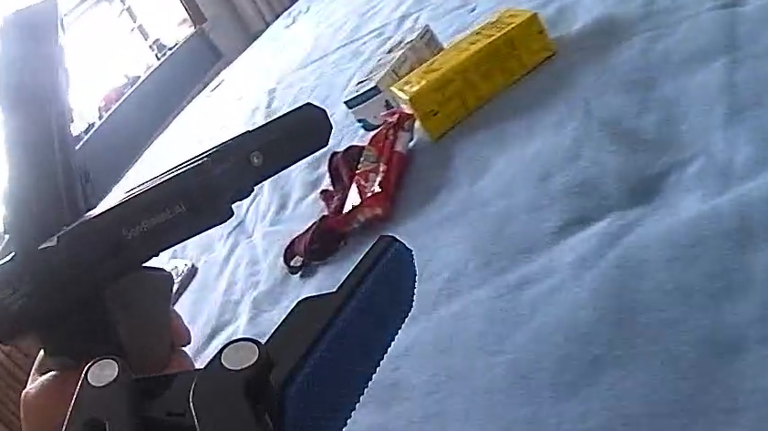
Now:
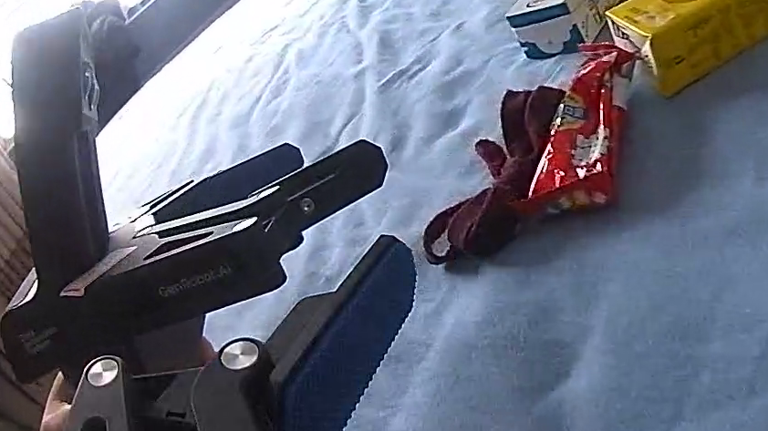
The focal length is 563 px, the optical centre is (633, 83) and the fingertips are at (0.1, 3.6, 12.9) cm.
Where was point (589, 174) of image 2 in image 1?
[370, 196]
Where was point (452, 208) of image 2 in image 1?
[300, 234]
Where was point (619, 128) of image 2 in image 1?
[399, 165]
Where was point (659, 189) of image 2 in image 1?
[416, 201]
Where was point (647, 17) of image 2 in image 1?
[410, 86]
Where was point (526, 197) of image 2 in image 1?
[340, 219]
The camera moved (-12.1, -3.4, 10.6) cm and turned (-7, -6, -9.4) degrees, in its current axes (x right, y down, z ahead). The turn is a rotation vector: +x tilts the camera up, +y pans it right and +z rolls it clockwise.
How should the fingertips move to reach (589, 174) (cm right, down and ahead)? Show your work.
Match in image 1: (370, 196)
Lens distortion: too large to triangulate
Estimated depth ≈ 24.4 cm
Right of the camera = (x − centre x) × depth ÷ focal length = (589 − 633) × 24.4 ÷ 563 = -1.9 cm
Down from the camera = (y − centre y) × depth ÷ focal length = (174 − 83) × 24.4 ÷ 563 = 3.9 cm
From the fingertips = (right, down, depth) − fingertips = (-1.9, 3.9, 24.4) − (0.1, 3.6, 12.9) = (-2.0, 0.3, 11.5) cm
Between the fingers? no
